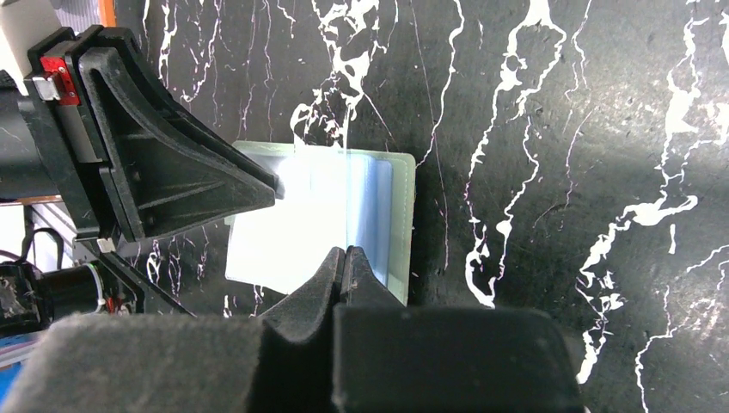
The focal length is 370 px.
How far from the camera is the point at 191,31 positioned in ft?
1.02

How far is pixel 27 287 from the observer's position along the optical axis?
1.312 ft

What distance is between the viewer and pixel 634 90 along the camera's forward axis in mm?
144

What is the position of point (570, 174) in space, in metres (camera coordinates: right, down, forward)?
(0.089, -0.016, 0.160)

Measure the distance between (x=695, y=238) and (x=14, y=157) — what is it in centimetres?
28.8

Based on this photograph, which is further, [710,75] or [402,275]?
[402,275]

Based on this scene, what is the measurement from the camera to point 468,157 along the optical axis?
18.6 cm

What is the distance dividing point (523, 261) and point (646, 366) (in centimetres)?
6.2

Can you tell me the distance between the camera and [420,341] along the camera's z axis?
32mm

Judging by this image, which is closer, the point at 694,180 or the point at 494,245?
the point at 694,180

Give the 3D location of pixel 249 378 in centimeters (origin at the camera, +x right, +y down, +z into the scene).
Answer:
(-1.1, 1.6, 3.4)

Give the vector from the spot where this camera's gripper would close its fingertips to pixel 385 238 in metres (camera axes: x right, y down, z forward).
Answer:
(0.019, -0.002, 0.055)

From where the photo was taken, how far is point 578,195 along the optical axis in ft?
0.52

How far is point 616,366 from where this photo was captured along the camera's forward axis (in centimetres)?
15.8

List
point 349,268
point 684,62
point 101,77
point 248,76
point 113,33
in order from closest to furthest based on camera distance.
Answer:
1. point 349,268
2. point 684,62
3. point 101,77
4. point 113,33
5. point 248,76

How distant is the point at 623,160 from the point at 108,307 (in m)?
0.55

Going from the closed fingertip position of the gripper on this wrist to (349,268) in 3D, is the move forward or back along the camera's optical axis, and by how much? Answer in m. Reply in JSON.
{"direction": "back", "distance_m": 0.035}

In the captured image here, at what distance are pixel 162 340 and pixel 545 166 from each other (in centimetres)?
16.9

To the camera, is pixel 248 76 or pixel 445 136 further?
pixel 248 76

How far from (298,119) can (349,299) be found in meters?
0.19

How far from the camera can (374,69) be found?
0.694 feet

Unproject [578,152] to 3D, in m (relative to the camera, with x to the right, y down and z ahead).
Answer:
(0.091, -0.025, 0.157)

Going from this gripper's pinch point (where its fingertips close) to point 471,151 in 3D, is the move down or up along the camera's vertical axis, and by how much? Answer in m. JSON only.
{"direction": "up", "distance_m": 0.047}

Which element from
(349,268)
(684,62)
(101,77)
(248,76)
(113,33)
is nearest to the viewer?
(349,268)

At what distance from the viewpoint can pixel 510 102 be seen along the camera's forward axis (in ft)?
0.56

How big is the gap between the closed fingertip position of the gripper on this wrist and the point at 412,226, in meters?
0.07

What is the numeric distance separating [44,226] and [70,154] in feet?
2.02
